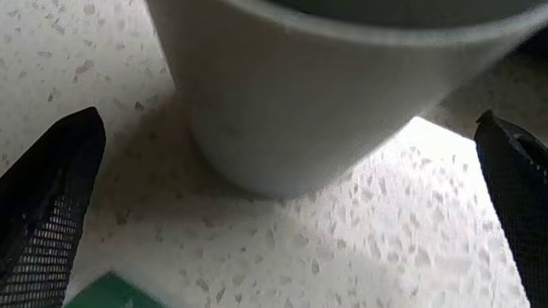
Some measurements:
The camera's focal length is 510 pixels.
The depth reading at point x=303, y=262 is 0.161 metres.
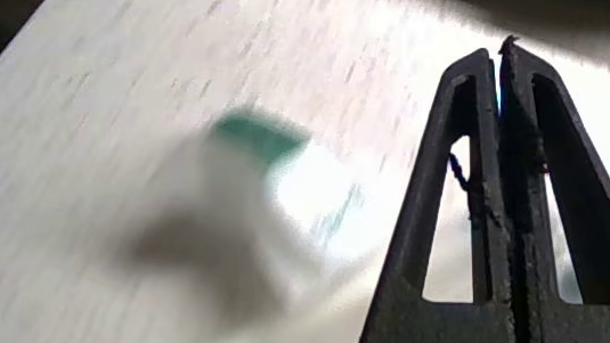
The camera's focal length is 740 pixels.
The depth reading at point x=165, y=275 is 0.295 metres.
